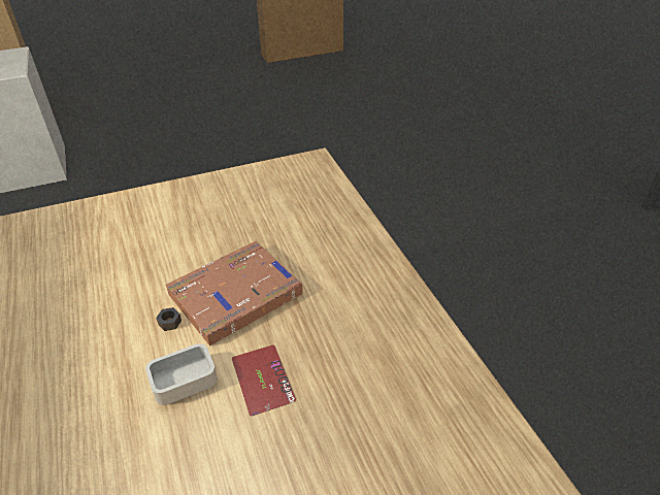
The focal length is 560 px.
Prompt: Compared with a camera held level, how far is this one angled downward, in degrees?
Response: 41

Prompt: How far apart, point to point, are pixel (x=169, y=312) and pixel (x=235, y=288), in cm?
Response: 8.8

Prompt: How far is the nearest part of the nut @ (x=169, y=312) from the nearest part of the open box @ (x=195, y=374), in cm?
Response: 5.5

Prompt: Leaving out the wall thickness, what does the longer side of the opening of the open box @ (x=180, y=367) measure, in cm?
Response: 6.3

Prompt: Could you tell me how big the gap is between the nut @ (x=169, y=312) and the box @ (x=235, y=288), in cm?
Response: 0.7

